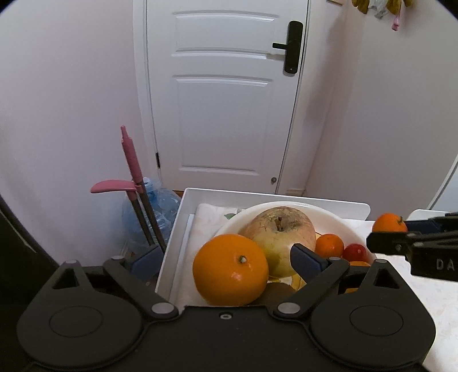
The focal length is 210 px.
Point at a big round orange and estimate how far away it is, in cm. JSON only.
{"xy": [229, 266], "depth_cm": 14.4}
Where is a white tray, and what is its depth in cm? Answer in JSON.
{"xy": [193, 197], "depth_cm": 26.9}
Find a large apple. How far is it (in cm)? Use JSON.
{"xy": [279, 227], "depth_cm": 19.0}
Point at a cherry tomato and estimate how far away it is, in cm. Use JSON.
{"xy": [355, 252], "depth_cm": 19.9}
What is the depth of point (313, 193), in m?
1.195
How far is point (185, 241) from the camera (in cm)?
23.7
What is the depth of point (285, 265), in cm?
17.9
